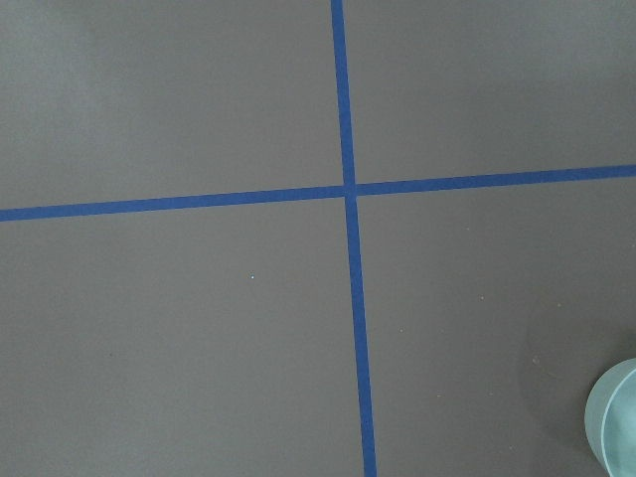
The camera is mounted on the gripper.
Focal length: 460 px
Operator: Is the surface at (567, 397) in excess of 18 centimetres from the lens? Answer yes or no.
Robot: Yes.
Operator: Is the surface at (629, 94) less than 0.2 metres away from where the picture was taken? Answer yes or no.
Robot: No.
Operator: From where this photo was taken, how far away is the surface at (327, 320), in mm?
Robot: 383 millimetres.
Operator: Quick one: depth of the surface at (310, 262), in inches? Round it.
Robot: 15 inches.
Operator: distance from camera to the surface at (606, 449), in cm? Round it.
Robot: 37 centimetres.
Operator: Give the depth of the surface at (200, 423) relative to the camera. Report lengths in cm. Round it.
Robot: 38 centimetres.
